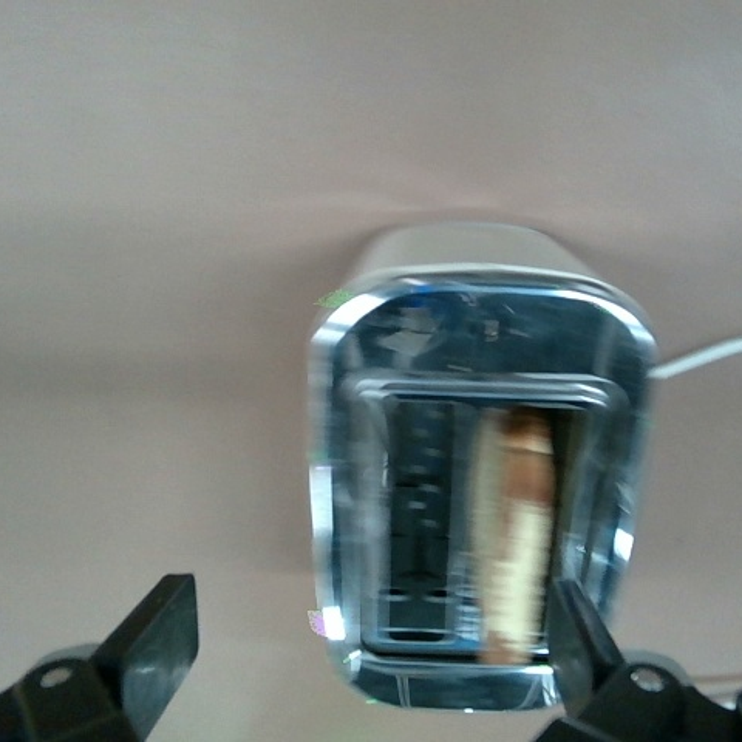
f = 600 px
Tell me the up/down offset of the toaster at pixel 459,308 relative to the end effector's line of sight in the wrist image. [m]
0.076 m up

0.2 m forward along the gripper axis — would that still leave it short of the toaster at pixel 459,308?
no

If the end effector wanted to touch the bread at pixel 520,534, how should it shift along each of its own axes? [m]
0.061 m right, 0.033 m down and 0.123 m forward

